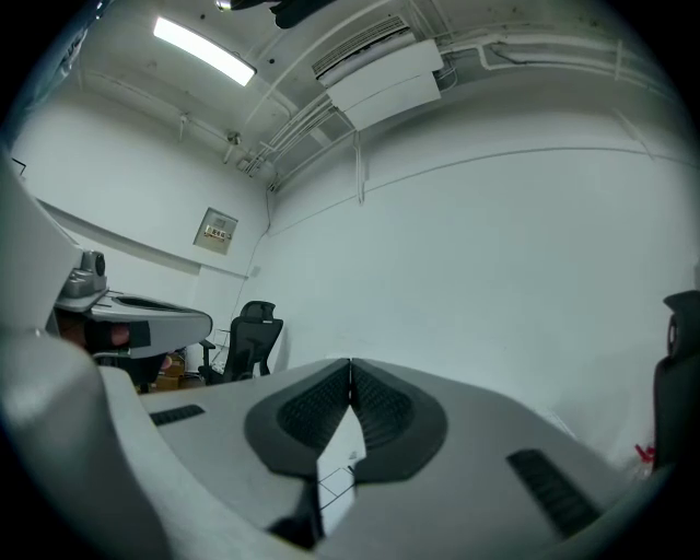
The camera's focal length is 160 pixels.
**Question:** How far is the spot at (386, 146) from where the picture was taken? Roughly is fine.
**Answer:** 47 in.

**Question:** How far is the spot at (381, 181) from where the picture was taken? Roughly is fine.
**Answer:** 43 in.

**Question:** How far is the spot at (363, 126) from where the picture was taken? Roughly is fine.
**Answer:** 47 in.

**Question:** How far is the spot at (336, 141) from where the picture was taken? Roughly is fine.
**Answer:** 60 in.

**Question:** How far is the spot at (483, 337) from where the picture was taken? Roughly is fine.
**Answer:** 22 in.

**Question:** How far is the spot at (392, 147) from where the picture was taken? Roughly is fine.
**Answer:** 45 in.

